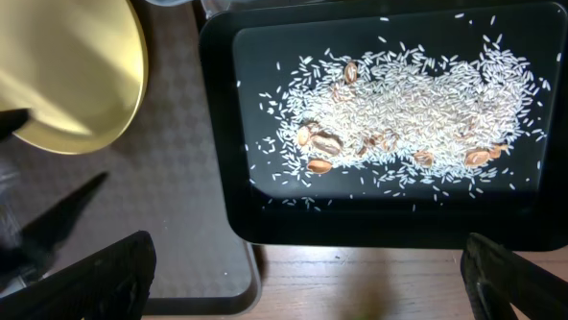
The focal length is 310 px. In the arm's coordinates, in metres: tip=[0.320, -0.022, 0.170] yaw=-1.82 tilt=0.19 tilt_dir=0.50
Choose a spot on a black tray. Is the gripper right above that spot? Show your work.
Black tray: at (532, 218)
Going straight down, the gripper lands at: (332, 127)
Offset right in the image ≈ 0.168 m
Offset up in the image ≈ -0.070 m
Image right, in the arm's axes = (cos(yaw), sin(yaw)) = (cos(-1.82), sin(-1.82)) = (-0.247, -0.969)
Image up, in the arm's axes = (-sin(yaw), cos(yaw)) = (0.969, -0.247)
Move = offset right * image right + offset up * image up = 0.168 * (-0.247, -0.969) + (-0.070) * (0.969, -0.247) = (-0.109, -0.146) m
New position = tip + move = (0.320, -0.022) + (-0.109, -0.146) = (0.211, -0.168) m
Distance to move = sqrt((-0.109)^2 + (-0.146)^2) = 0.182 m
Lined up (within 0.02 m)? 0.182 >= 0.02, so no
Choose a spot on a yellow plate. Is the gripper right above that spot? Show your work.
Yellow plate: at (73, 51)
Going straight down, the gripper lands at: (332, 127)
Offset right in the image ≈ -0.234 m
Offset up in the image ≈ 0.061 m
Image right, in the arm's axes = (cos(yaw), sin(yaw)) = (cos(-1.82), sin(-1.82)) = (-0.247, -0.969)
Image up, in the arm's axes = (-sin(yaw), cos(yaw)) = (0.969, -0.247)
Move = offset right * image right + offset up * image up = -0.234 * (-0.247, -0.969) + 0.061 * (0.969, -0.247) = (0.117, 0.212) m
New position = tip + move = (0.320, -0.022) + (0.117, 0.212) = (0.437, 0.190) m
Distance to move = sqrt(0.117^2 + 0.212^2) = 0.242 m
Lined up (within 0.02 m)? 0.242 >= 0.02, so no
